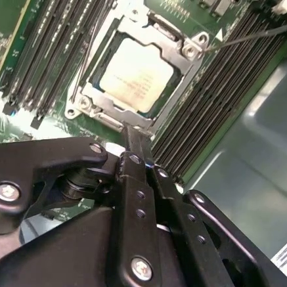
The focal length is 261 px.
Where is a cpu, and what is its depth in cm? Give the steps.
Pixel: (134, 75)
Edge pixels: (120, 102), (154, 46)
Size in pixels = sqrt((154 - 120)**2 + (102 - 46)**2) = 66 px
True size ~ 4.5 cm
Distance = focal length * true size / size in pixels = 261 * 4.5 / 66 = 17.8 cm
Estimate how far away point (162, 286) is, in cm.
6.8
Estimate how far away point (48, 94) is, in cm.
19.3
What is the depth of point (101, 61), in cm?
18.6
